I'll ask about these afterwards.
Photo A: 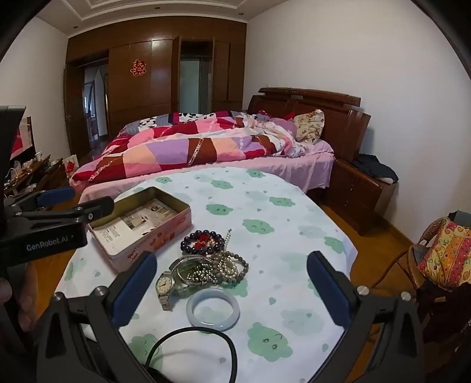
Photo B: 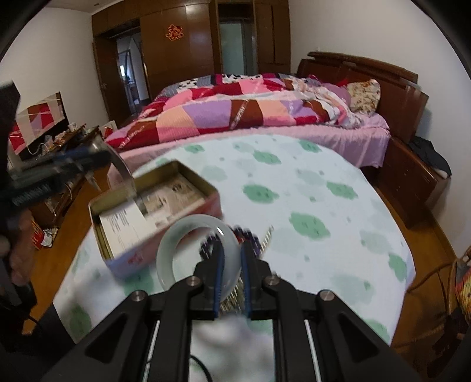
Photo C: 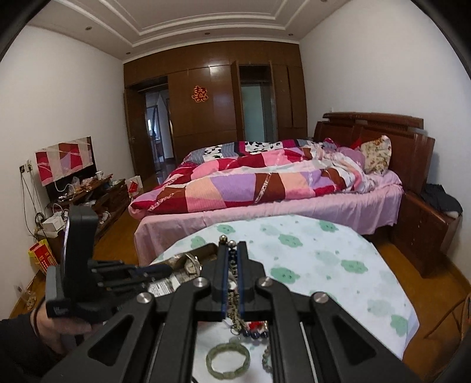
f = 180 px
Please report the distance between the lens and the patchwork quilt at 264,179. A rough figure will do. 1.0m.
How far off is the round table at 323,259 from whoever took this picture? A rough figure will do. 0.4m.
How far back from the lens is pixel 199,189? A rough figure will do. 1.0m.
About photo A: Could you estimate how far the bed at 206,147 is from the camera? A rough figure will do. 1.1m.
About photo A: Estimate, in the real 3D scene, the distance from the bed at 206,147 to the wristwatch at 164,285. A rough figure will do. 1.0m.
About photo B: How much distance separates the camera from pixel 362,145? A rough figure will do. 0.9m.
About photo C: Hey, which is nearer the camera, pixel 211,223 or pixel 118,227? Pixel 211,223.
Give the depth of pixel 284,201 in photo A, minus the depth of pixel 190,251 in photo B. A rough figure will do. 0.2m.
